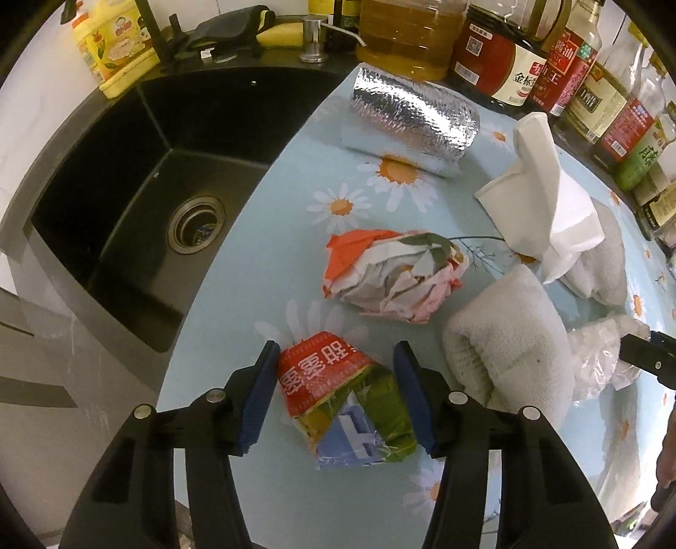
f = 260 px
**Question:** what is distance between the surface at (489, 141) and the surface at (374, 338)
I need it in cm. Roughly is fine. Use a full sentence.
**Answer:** The real-world distance between the surface at (489, 141) and the surface at (374, 338) is approximately 21 centimetres.

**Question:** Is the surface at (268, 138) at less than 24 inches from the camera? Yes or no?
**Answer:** yes

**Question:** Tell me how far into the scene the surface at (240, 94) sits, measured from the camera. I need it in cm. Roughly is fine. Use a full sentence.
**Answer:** Looking through the camera, the surface at (240, 94) is about 27 centimetres away.

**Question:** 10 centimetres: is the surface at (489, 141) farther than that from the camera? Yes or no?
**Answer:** yes

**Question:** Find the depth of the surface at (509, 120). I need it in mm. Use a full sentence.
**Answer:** The estimated depth of the surface at (509, 120) from the camera is 205 millimetres.

